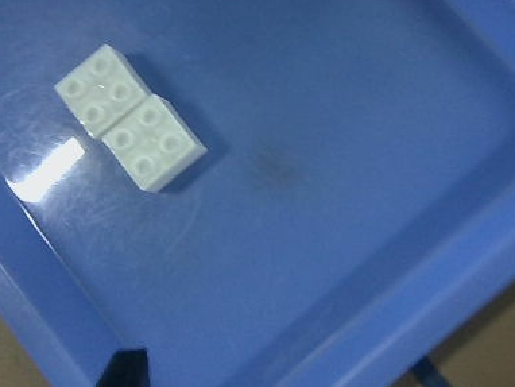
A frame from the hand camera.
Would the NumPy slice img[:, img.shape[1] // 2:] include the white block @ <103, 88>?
no
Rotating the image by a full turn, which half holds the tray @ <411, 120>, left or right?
right
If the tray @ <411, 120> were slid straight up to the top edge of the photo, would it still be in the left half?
no
